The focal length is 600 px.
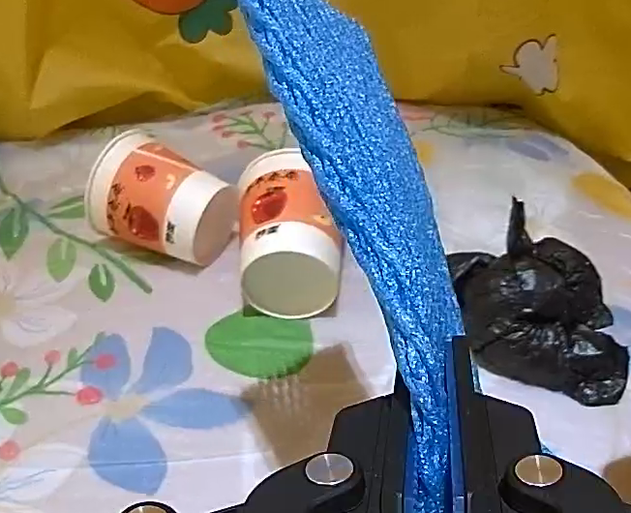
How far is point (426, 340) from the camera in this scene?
0.334ft

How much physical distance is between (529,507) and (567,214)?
382mm

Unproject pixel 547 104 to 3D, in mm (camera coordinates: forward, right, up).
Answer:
(499, 210, 140)

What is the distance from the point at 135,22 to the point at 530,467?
0.523m

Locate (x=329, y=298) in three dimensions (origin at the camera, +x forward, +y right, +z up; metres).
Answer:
(0.323, 0.007, -0.023)

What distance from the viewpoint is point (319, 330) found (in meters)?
0.325

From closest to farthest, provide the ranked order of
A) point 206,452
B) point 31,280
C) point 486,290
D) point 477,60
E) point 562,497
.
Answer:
point 562,497 → point 206,452 → point 486,290 → point 31,280 → point 477,60

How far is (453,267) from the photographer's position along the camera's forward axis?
317 mm

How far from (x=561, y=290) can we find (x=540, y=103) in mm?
281

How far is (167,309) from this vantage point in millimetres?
337

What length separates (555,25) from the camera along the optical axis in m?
0.449

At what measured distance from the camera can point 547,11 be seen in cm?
43.6

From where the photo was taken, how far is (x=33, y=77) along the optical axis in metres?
0.423

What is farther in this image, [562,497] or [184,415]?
[184,415]

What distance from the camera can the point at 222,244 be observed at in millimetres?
375

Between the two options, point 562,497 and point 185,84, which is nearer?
point 562,497

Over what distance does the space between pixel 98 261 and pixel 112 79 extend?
0.641ft

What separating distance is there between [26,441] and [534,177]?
39.7 centimetres

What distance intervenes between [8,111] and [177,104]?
0.162 metres

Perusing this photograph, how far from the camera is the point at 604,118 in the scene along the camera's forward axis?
21.01 inches

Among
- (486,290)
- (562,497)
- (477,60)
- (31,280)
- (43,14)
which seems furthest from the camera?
(477,60)

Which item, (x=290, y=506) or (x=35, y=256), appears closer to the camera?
(x=290, y=506)

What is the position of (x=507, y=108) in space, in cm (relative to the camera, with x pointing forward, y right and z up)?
(53.3, 18.2, 14.2)
